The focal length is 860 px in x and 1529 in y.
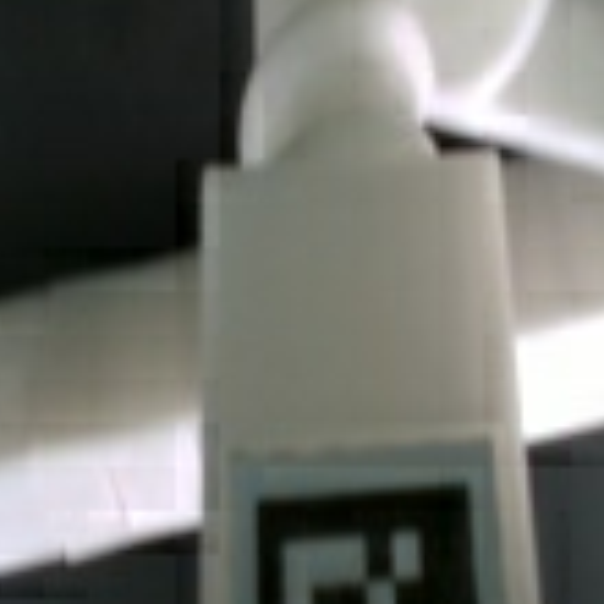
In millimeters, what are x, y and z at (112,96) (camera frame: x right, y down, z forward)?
(-39, -23, 180)

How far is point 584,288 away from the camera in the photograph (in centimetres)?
17.3

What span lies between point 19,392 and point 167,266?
1.39 inches

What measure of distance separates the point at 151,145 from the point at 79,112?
15 millimetres

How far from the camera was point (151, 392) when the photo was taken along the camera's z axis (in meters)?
0.182

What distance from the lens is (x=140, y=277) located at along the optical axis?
0.196 m

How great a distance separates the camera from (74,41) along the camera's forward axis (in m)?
0.174

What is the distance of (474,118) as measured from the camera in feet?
0.492

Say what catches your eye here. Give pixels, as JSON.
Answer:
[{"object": "leg block", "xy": [365, 524]}]

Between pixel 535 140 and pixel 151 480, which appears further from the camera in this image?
pixel 151 480

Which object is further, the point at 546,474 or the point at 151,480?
the point at 546,474

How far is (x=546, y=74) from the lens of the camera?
15.7 cm

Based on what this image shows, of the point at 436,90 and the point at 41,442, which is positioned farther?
the point at 41,442

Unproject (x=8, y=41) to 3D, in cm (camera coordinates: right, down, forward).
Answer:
(-5.8, -2.9, 17.4)

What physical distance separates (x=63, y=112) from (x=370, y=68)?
0.106m

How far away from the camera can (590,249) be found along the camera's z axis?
6.97 inches

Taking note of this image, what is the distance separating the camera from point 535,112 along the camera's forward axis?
15.2cm

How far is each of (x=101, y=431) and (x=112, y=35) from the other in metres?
0.045
